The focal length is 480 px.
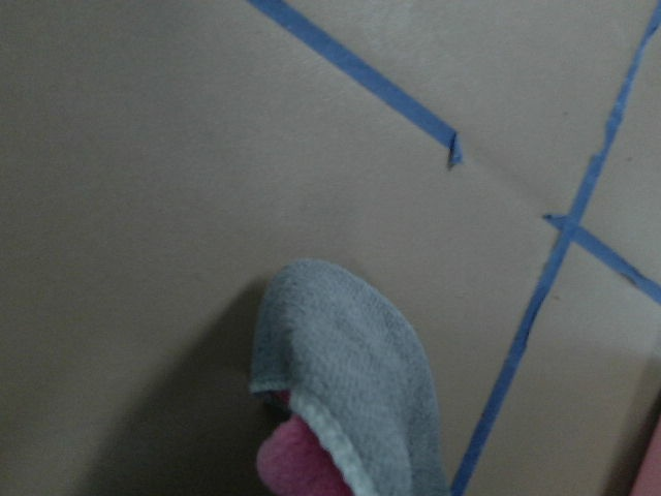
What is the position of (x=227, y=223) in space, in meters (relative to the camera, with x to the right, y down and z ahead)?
(-0.041, -0.009, 0.190)

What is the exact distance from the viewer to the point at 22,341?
0.17 metres

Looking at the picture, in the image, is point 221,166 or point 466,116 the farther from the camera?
point 466,116

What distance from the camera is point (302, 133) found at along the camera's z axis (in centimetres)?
19.7

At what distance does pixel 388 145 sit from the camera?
21.1cm

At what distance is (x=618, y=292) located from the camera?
0.899 feet

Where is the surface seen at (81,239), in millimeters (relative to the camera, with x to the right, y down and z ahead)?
(-91, -3, 174)

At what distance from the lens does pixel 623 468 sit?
29.0 centimetres

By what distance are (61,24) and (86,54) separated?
12 mm

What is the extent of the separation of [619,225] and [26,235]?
286mm

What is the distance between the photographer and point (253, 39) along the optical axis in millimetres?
187

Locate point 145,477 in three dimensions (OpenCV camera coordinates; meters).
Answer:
(-0.074, 0.092, 0.189)

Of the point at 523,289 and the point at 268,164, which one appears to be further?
the point at 523,289

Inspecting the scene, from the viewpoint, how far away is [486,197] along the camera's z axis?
0.23 m

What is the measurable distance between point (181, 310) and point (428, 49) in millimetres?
155

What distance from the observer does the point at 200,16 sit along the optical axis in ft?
0.59

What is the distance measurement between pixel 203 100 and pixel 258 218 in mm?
50

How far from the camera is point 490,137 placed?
9.04 inches

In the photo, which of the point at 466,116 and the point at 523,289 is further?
the point at 523,289

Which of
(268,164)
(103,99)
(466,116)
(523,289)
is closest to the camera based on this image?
(103,99)

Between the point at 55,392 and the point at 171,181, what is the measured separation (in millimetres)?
89

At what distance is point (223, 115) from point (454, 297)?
135mm

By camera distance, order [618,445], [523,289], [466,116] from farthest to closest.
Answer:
[618,445]
[523,289]
[466,116]
